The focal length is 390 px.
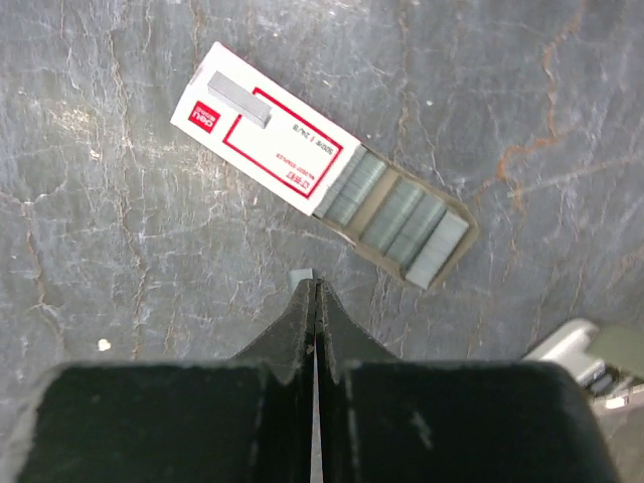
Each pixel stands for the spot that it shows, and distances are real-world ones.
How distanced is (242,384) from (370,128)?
15.5cm

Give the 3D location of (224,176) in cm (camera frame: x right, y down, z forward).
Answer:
(-4.3, -3.0, 17.8)

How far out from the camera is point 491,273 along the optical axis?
196mm

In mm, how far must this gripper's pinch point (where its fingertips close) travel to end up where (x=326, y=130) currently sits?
65

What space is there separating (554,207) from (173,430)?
201 mm

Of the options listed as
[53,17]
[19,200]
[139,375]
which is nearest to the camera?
[139,375]

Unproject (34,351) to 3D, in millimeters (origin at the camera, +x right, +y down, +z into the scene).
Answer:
(-150, 58, 205)

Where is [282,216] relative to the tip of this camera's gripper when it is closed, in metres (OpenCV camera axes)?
(-0.016, -0.030, 0.035)

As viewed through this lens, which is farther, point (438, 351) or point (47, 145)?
point (438, 351)

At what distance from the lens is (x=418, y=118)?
172 millimetres

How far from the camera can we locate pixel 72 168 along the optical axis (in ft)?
0.575

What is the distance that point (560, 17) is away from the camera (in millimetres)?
160

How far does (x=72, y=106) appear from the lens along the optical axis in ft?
0.548

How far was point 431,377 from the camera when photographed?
1.32 inches

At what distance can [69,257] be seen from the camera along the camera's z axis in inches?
7.43

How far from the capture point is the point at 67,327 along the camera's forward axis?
0.659 ft

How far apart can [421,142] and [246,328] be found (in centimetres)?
12.5

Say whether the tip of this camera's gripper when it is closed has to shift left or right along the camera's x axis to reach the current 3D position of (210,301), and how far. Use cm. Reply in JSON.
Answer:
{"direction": "left", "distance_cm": 5.3}

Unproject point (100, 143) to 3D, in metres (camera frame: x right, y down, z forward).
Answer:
(-0.097, -0.043, 0.172)

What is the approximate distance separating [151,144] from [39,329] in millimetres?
116

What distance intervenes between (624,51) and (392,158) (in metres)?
0.106

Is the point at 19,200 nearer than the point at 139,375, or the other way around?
the point at 139,375

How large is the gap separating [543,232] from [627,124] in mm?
58

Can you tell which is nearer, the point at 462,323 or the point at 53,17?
the point at 53,17

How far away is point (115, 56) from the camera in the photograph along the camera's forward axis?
161 millimetres

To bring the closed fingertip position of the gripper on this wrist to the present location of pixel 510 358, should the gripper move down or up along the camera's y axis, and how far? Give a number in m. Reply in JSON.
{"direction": "down", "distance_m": 0.045}

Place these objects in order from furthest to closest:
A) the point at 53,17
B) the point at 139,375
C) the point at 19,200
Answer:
the point at 19,200
the point at 53,17
the point at 139,375
